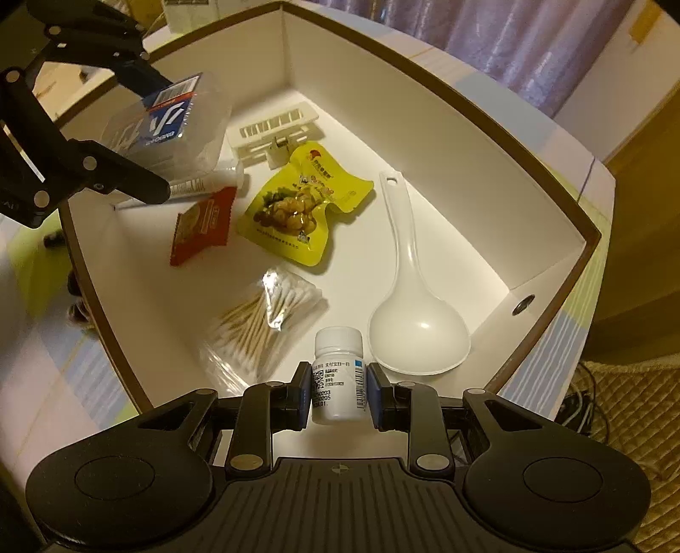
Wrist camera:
* **farther from camera (the small white pill bottle at 338,374 vs the spot at 85,200):** spot at 85,200
* **range the white plastic holder at 272,132 to the red sachet at 202,226 (m):** 0.107
* **Euclidean distance the yellow snack pouch at 297,204 to the white spoon at 408,294 (m):** 0.111
* **true distance the small white pill bottle at 338,374 to the blue label at 165,123 (m):** 0.137
* **dist the spot at 273,39 to the spot at 396,351 (m):** 0.323
